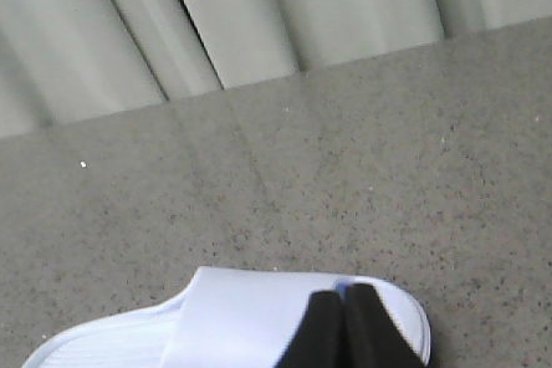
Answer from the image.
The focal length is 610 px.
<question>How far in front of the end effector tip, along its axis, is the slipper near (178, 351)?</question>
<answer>~142 millimeters</answer>
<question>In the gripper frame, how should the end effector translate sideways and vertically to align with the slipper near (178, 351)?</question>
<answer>left: 77 millimeters, down: 111 millimeters</answer>
